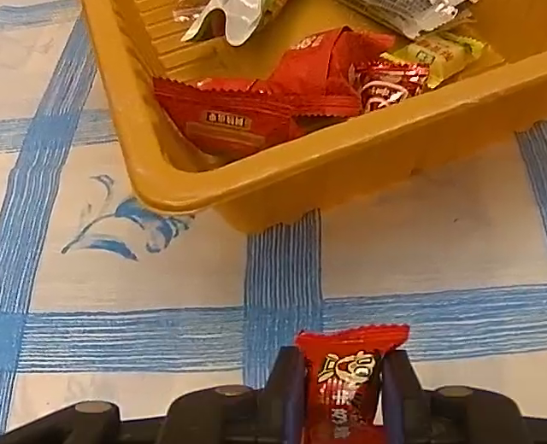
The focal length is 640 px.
Q1. For this image, determine the depth of the red wrapped candy @ (344, 394).
A1. 14.0cm

Q2. Check whether the distance from the camera to the tablecloth @ (534, 351) exceeds 31cm.
A2. no

Q3. How far away does the orange tray @ (534, 112) sit from the point where this was shot?
A3. 25.4cm

